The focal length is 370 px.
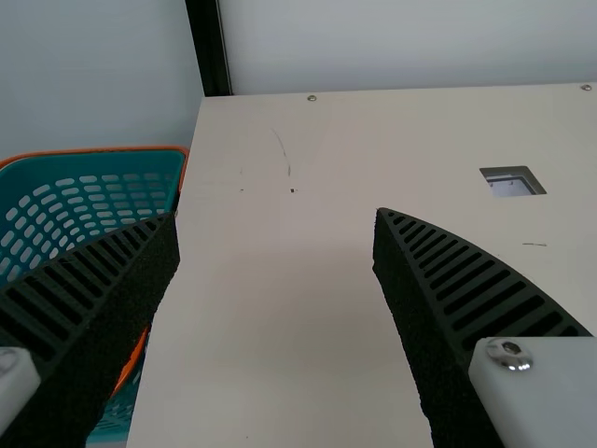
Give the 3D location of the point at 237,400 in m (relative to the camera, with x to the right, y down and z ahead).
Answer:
(-0.047, 0.140, 0.278)

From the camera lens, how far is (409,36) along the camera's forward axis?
1.881ft

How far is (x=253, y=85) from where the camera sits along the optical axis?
614mm

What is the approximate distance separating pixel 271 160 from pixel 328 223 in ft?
0.409

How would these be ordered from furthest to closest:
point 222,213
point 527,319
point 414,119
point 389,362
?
point 414,119, point 222,213, point 389,362, point 527,319

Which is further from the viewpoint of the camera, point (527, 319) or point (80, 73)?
point (80, 73)

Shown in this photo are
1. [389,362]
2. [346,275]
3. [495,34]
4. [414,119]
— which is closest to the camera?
[389,362]

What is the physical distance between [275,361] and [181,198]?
219mm

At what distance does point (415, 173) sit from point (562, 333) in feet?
1.276

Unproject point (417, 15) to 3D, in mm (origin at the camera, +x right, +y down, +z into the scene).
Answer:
(181, -310, 552)

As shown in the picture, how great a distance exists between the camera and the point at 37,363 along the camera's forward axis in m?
0.070

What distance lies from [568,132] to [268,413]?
1.742 ft

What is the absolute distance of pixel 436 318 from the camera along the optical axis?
0.084 m

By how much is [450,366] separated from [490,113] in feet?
1.818

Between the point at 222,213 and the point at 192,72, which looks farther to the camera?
the point at 192,72

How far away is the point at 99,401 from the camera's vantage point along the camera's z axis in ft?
0.285

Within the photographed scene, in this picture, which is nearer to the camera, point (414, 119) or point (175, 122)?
point (414, 119)

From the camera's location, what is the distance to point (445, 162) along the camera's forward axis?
1.508 feet

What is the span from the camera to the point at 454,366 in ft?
0.245

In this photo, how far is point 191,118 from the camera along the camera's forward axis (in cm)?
64.7

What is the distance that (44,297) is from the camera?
0.283ft

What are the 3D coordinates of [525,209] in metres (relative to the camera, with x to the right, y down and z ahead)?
(0.255, -0.010, 0.406)
